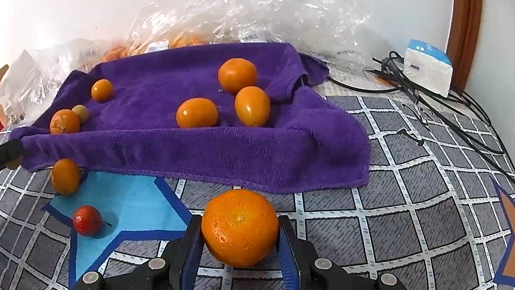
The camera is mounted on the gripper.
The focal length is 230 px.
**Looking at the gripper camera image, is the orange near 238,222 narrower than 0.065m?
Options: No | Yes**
Yes

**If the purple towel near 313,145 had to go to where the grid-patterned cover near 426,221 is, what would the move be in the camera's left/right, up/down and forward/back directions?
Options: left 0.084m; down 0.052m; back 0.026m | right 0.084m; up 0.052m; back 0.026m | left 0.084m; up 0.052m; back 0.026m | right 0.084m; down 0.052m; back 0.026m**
right 0.084m; down 0.052m; back 0.026m

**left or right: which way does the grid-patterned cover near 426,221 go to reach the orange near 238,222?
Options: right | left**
left

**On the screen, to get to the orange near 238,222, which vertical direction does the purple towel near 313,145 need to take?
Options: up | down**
down

